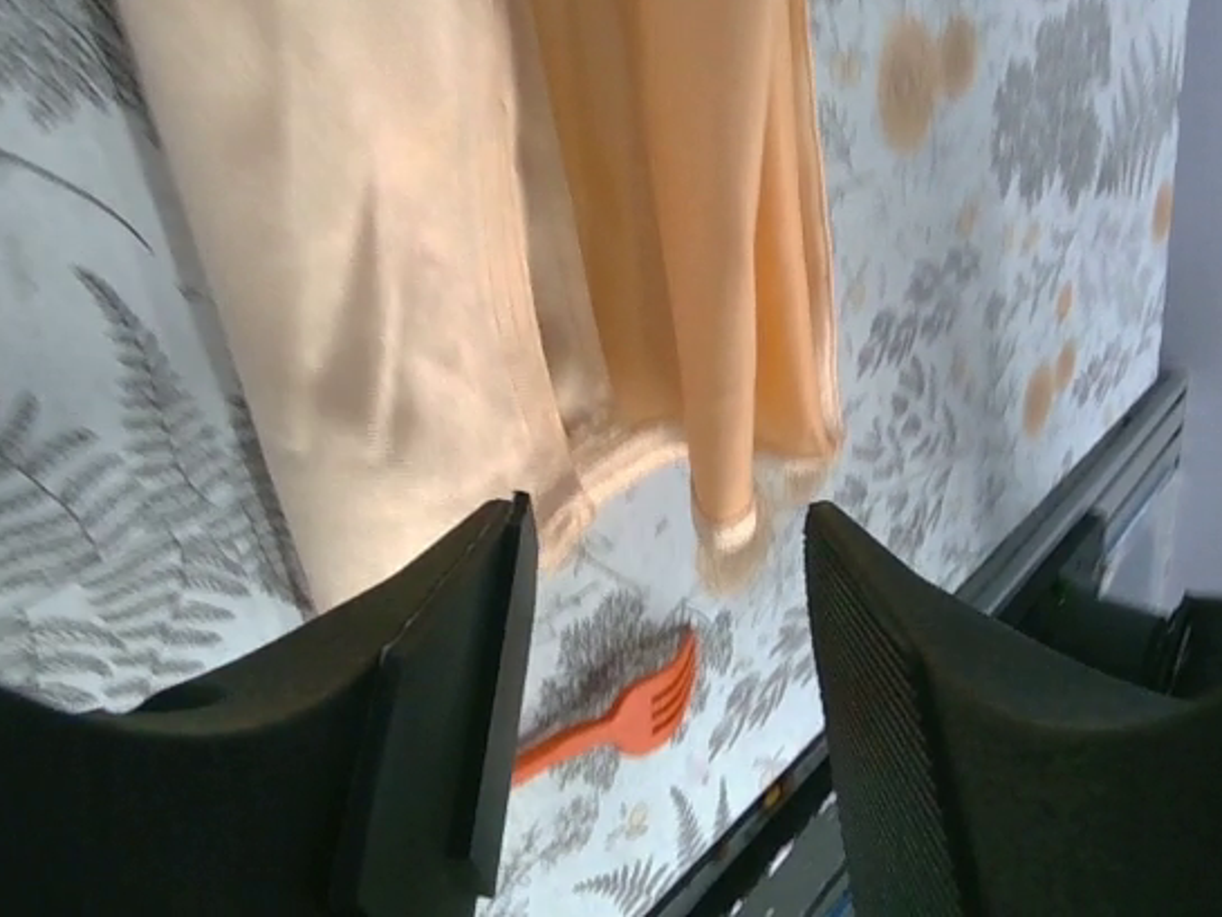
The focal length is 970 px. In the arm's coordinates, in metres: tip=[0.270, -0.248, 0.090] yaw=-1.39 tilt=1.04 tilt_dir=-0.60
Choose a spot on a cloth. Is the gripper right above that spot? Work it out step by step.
Cloth: pixel (503, 187)
Where the gripper would land: (370, 427)
Error right in the picture ≈ 0.036 m
Error up in the picture ≈ 0.048 m
Picture right, in the arm's axes = (cos(yaw), sin(yaw)) = (cos(-1.39), sin(-1.39)) = (0.180, -0.984)
Picture up, in the arm's axes = (-sin(yaw), cos(yaw)) = (0.984, 0.180)
Move = error right · picture right + error up · picture up = 0.036 · (0.180, -0.984) + 0.048 · (0.984, 0.180) = (0.054, -0.027) m
New position = tip + move = (0.270, -0.248) + (0.054, -0.027) = (0.324, -0.275) m
Distance to move = √(0.054² + (-0.027)²) = 0.060 m
Lined up (within 0.02 m)? 0.060 ≥ 0.02, so no
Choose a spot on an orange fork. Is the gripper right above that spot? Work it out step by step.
Orange fork: pixel (635, 727)
Where the gripper would land: (370, 427)
Error right in the picture ≈ 0.069 m
Error up in the picture ≈ -0.098 m
Picture right, in the arm's axes = (cos(yaw), sin(yaw)) = (cos(-1.39), sin(-1.39)) = (0.180, -0.984)
Picture up, in the arm's axes = (-sin(yaw), cos(yaw)) = (0.984, 0.180)
Move = error right · picture right + error up · picture up = 0.069 · (0.180, -0.984) + (-0.098) · (0.984, 0.180) = (-0.084, -0.086) m
New position = tip + move = (0.270, -0.248) + (-0.084, -0.086) = (0.186, -0.334) m
Distance to move = √((-0.084)² + (-0.086)²) = 0.120 m
Lined up (within 0.02 m)? 0.120 ≥ 0.02, so no
